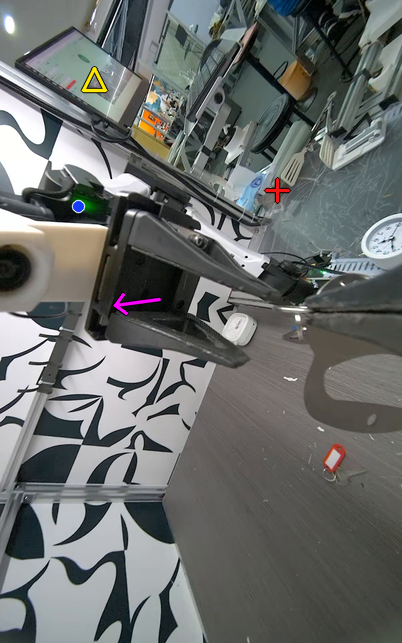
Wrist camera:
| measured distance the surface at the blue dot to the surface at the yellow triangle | 0.563m |
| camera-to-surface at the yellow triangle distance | 0.527m |
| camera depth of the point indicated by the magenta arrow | 0.141m |
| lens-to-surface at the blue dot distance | 0.208m |
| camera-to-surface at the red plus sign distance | 0.749m |
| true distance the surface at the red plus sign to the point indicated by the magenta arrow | 0.793m |
